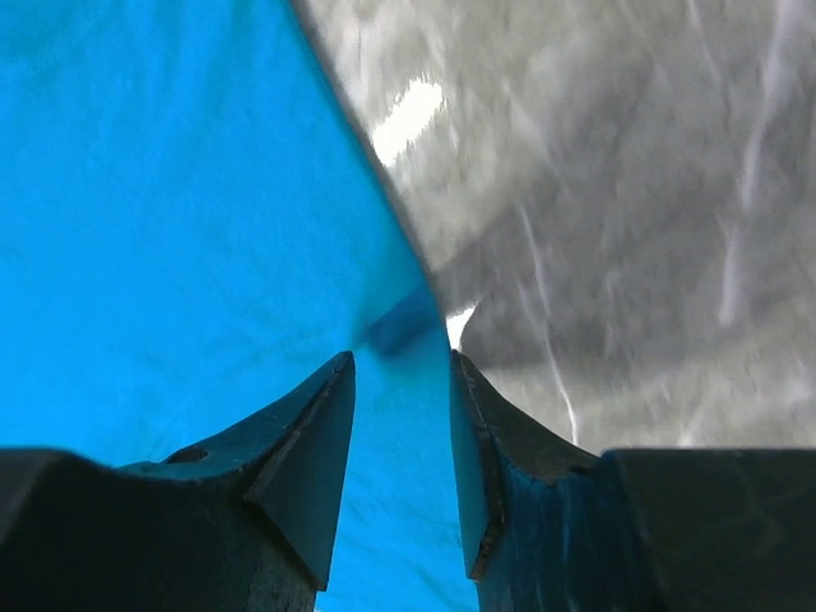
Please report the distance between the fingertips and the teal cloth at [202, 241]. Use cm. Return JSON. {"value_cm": 7.7}
